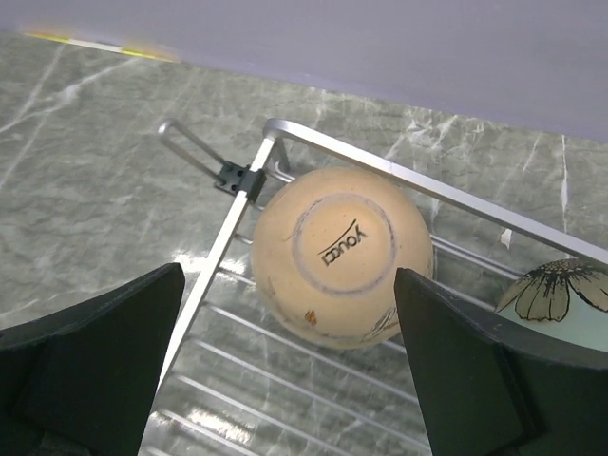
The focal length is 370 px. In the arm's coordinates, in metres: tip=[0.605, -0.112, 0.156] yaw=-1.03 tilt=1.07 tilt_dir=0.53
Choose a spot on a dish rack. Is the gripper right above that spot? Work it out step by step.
Dish rack: pixel (355, 425)
Where the gripper would land: (289, 278)
Gap right in the picture: about 0.047 m
Gap up in the picture: about -0.098 m
Picture right, in the arm's axes = (cos(yaw), sin(yaw)) = (cos(-1.03), sin(-1.03)) = (0.515, -0.857)
Picture up, in the arm's axes = (-sin(yaw), cos(yaw)) = (0.857, 0.515)
Move = gap right * picture right + gap up * picture up = 0.047 * (0.515, -0.857) + (-0.098) * (0.857, 0.515) = (-0.060, -0.091) m
Target = tip + move = (0.605, -0.112) + (-0.060, -0.091) = (0.545, -0.203) m
Length of the move = sqrt((-0.060)^2 + (-0.091)^2) = 0.109 m
Lined up (within 0.02 m)? 0.109 >= 0.02, so no
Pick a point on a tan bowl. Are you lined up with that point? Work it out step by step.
Tan bowl: pixel (334, 235)
Where the gripper would land: (289, 278)
Gap right in the picture: about 0.021 m
Gap up in the picture: about 0.020 m
Picture right, in the arm's axes = (cos(yaw), sin(yaw)) = (cos(-1.03), sin(-1.03)) = (0.515, -0.857)
Picture up, in the arm's axes = (-sin(yaw), cos(yaw)) = (0.857, 0.515)
Move = gap right * picture right + gap up * picture up = 0.021 * (0.515, -0.857) + 0.020 * (0.857, 0.515) = (0.028, -0.008) m
Target = tip + move = (0.605, -0.112) + (0.028, -0.008) = (0.633, -0.120) m
Length of the move = sqrt(0.028^2 + (-0.008)^2) = 0.029 m
Lined up (within 0.02 m)? 0.029 >= 0.02, so no
